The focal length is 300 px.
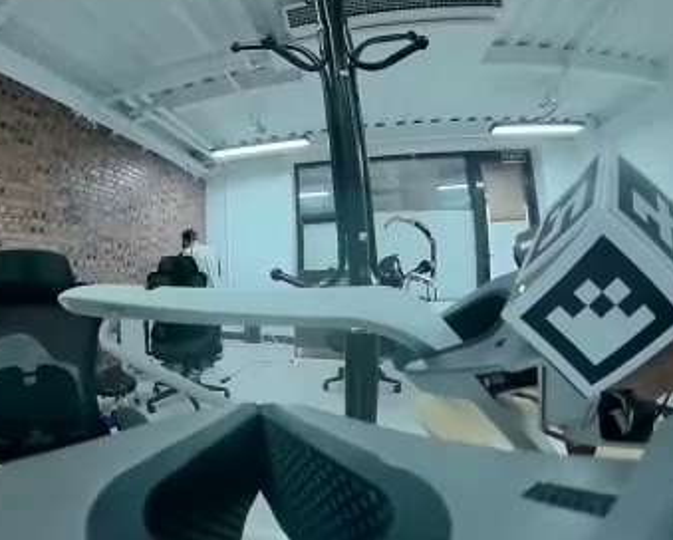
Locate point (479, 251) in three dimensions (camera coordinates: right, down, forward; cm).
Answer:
(292.7, -35.6, 619.1)

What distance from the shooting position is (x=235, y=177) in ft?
20.76

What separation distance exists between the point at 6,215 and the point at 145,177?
2.55 m

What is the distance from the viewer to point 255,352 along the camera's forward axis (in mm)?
5433

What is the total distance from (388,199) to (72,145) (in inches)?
224.21

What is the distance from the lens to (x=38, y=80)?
1916 mm

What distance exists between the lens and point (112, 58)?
248.6cm

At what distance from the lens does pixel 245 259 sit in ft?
20.78

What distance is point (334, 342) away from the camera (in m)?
3.89

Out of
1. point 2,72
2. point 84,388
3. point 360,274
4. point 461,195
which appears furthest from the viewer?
point 461,195

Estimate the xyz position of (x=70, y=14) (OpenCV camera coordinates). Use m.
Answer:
(-2.482, -2.604, 1.650)

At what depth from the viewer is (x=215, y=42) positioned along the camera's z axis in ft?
9.06

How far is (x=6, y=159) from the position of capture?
5.678 ft

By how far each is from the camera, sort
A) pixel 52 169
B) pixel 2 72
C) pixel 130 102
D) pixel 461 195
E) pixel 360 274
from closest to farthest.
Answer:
pixel 360 274 < pixel 2 72 < pixel 52 169 < pixel 130 102 < pixel 461 195

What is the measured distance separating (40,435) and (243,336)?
18.024 ft

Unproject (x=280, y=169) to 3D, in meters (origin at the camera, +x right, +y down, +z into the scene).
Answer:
(-1.162, -2.209, 6.350)

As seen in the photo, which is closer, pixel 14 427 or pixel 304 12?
pixel 14 427

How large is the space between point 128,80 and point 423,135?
5206 millimetres

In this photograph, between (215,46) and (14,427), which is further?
(215,46)

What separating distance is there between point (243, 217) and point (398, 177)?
11.286 feet

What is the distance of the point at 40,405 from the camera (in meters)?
0.85

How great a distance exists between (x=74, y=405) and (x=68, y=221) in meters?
2.85

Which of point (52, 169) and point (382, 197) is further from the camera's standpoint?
point (382, 197)
